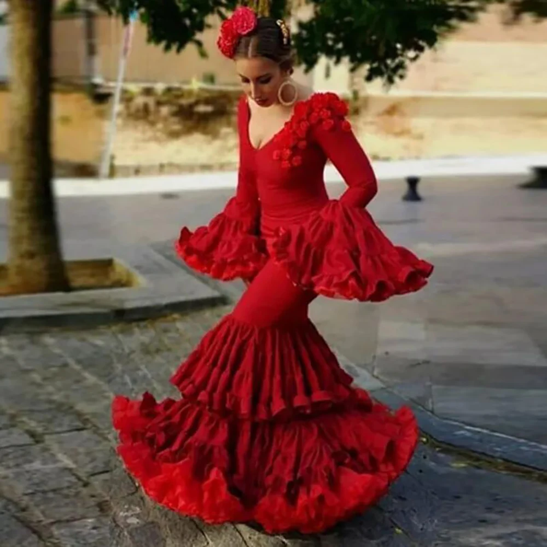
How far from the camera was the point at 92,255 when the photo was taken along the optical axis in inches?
352

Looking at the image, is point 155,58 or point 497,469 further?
point 155,58

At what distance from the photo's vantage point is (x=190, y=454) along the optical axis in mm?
3316

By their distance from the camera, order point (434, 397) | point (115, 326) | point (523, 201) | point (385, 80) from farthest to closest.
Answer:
point (523, 201)
point (385, 80)
point (115, 326)
point (434, 397)

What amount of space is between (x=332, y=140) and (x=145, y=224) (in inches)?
318

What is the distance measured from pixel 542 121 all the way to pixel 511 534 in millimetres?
15802

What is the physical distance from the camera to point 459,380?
5.66 m

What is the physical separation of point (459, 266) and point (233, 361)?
19.2 feet

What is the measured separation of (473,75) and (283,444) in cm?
1584

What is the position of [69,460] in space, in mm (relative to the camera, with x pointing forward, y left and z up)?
(4406, 934, -856)

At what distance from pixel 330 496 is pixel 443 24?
442 cm

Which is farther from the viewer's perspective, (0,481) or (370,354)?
(370,354)

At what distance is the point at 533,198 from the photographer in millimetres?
13617

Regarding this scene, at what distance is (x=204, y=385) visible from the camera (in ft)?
11.2

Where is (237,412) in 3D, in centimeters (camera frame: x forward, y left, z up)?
(333, 13, -48)

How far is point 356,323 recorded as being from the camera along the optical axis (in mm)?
6949

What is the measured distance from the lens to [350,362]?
19.5 ft

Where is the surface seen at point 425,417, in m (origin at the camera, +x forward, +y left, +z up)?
(4.99, -0.79, -0.75)

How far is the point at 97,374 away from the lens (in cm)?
560

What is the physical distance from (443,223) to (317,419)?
8.12 meters

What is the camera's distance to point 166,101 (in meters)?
16.3

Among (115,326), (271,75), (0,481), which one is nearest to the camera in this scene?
(271,75)

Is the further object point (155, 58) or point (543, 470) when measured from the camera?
point (155, 58)
